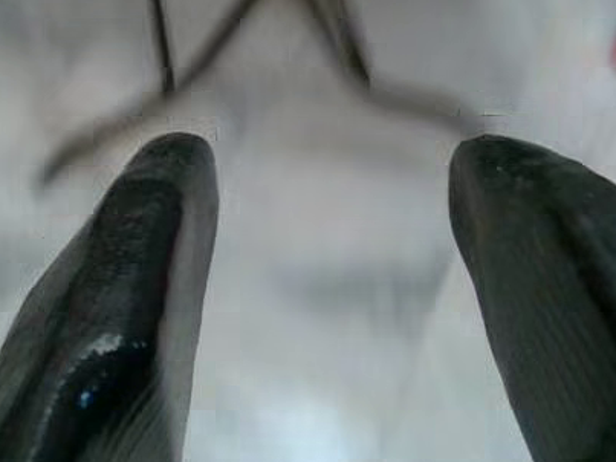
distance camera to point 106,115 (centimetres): 86
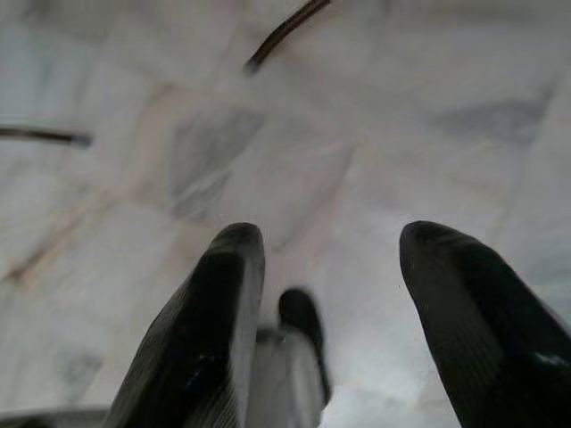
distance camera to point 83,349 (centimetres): 68
